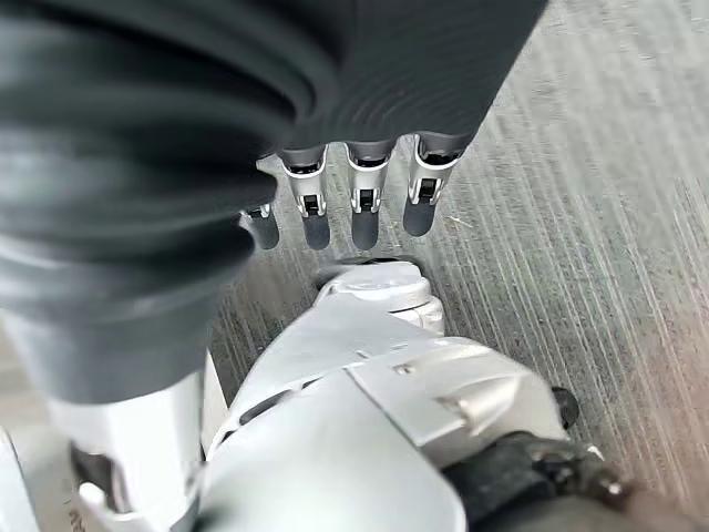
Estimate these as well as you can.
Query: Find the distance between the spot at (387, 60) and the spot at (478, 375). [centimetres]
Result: 11.5
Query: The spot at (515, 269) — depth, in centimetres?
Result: 58.7
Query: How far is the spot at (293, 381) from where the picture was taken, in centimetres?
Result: 15.8
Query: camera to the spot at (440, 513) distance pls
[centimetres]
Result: 11.7
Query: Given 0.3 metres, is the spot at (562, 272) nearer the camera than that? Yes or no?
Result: No
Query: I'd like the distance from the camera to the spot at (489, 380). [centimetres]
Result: 13.4
